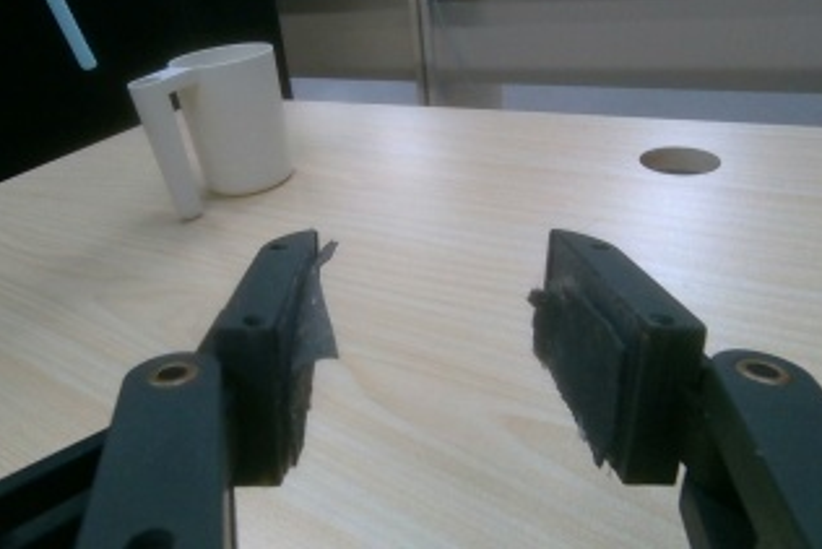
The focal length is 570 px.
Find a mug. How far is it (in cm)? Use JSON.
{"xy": [222, 123], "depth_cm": 39.5}
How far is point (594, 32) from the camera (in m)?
1.518
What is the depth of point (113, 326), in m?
0.301
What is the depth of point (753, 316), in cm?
24.5
